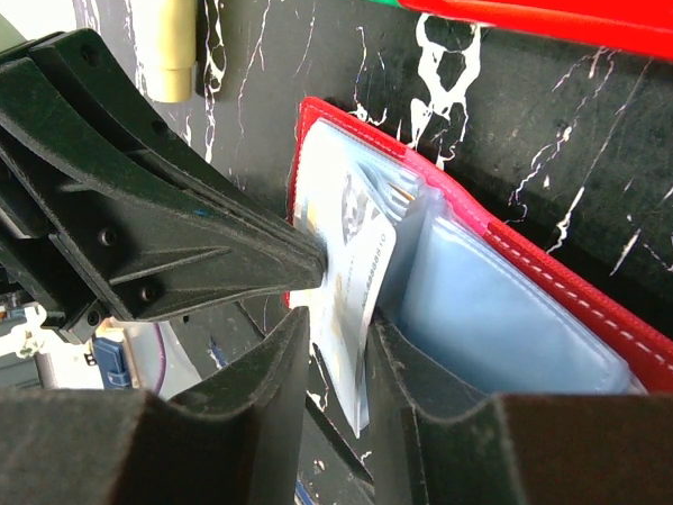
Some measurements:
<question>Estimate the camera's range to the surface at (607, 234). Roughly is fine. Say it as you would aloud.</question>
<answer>Ten centimetres</answer>
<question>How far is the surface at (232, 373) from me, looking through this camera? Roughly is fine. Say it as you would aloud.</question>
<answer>Nine centimetres</answer>
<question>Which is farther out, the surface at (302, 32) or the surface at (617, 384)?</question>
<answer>The surface at (302, 32)</answer>
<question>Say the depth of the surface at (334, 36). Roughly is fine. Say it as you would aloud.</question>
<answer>Sixteen centimetres</answer>
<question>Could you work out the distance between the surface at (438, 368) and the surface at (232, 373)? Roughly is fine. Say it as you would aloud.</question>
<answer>Four centimetres</answer>
